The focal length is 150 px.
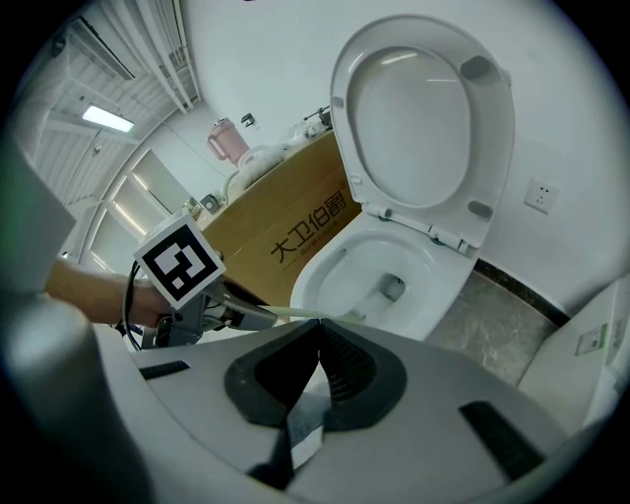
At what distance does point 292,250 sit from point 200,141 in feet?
12.67

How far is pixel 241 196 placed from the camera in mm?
371

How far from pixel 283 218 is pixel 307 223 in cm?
9.3

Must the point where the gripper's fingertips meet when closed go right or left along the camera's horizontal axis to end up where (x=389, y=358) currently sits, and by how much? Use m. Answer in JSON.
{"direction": "right", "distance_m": 0.038}

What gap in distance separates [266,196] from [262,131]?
4.622 feet

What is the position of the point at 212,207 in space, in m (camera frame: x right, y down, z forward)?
(-0.400, -0.152, 0.485)

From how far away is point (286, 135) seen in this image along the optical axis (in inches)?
26.72

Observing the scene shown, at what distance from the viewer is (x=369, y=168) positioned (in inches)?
13.16

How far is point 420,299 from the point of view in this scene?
12.61 inches

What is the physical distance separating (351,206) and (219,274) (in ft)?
1.82

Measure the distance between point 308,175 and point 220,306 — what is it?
43.2 cm

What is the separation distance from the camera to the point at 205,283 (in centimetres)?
11.8

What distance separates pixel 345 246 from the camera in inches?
18.24

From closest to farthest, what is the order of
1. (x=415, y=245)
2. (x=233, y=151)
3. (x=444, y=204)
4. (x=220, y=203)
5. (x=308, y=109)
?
(x=444, y=204) → (x=415, y=245) → (x=233, y=151) → (x=220, y=203) → (x=308, y=109)

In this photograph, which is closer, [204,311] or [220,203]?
[204,311]

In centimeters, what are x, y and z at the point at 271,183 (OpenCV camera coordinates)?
(-13.4, -18.4, 39.9)

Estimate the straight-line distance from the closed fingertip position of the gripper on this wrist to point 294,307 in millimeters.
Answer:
293

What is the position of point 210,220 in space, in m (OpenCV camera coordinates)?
(-0.331, -0.084, 0.397)

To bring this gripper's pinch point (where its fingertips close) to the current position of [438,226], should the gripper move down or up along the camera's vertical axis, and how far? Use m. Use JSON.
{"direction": "up", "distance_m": 0.098}

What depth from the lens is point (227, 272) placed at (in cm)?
44.0

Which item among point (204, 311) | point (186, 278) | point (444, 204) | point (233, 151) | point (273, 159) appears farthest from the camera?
point (233, 151)

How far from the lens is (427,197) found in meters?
0.25

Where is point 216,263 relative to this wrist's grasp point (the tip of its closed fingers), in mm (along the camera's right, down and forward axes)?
(-89, -38, 18)

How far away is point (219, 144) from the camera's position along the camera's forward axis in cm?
41.1

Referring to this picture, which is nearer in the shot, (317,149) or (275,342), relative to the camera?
(275,342)

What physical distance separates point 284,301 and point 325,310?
0.26 meters

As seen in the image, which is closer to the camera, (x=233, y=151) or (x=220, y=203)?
(x=233, y=151)
